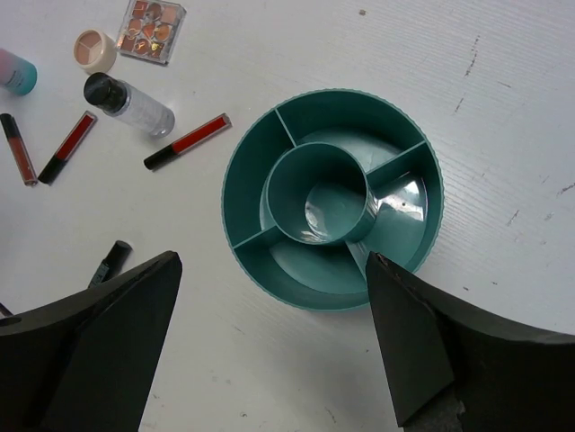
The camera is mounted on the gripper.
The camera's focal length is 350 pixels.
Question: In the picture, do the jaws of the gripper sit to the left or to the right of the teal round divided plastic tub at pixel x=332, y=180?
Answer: left

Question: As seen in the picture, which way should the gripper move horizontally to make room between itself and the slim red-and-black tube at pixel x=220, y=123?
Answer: right

